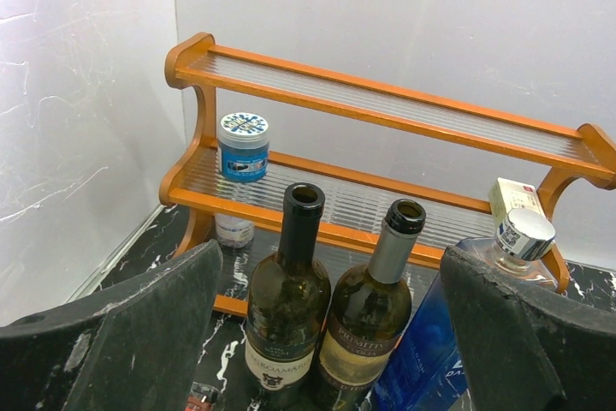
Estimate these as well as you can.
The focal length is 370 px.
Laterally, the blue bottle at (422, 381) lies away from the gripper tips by 0.09 m to the right.
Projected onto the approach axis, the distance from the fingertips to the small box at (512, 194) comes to 0.25 m.
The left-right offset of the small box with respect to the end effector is 0.25 m to the right.
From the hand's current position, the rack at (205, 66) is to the left.
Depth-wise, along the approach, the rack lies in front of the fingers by 0.30 m.
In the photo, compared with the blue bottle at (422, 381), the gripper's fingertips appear higher.
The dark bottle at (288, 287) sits 0.16 m from the gripper's fingertips.
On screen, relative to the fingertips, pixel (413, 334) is lower.
